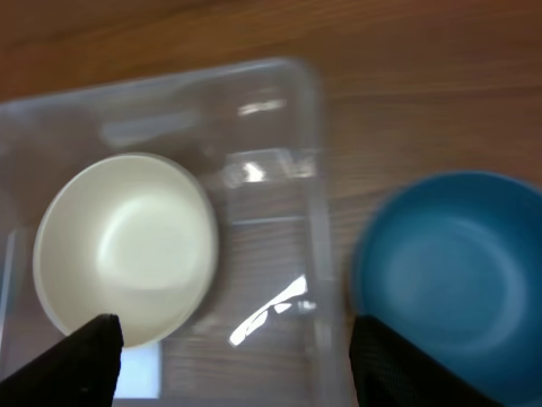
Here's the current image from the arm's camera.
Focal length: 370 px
Q1. How far are the tips of the gripper jaws from the container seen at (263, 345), in millimetres? Roughly is fine. Tell me briefly.
A1. About 261 millimeters from the container.

Q2. Relative to the gripper, how far over to the left or right is the bowl seen at (125, 243), in millimetres? Roughly is fine. Reply in plain English.
A2. Roughly 103 millimeters to the left for the bowl seen at (125, 243).

Q3. How far forward, along the gripper's axis, is the bowl seen at (125, 243) from the tips of the jaws, in millimetres? Roughly is fine. Tell me briefly.
A3. 237 millimeters forward.

